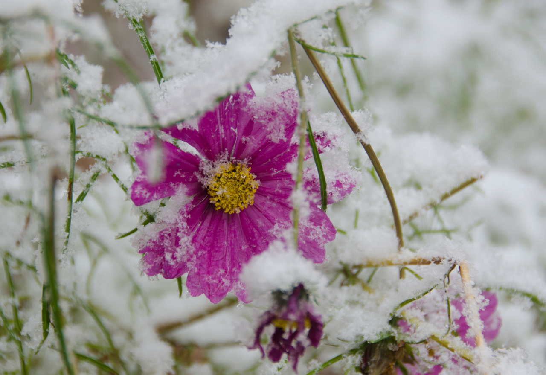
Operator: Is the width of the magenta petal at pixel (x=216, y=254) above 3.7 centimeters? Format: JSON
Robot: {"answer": false}
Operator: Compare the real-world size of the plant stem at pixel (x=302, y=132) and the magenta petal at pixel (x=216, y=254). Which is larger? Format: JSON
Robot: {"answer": "plant stem"}
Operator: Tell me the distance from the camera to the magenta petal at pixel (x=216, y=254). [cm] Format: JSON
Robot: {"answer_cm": 14.4}
